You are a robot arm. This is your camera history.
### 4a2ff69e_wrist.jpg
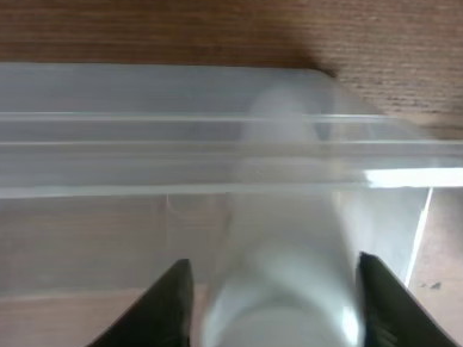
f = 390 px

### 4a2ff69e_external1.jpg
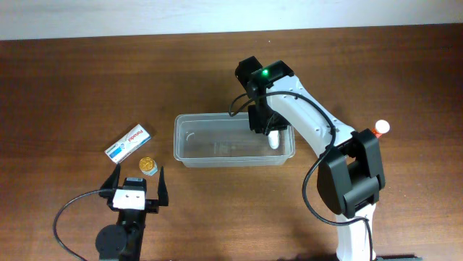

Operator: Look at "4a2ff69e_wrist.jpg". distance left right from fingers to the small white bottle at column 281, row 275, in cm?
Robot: right: 0.5 cm
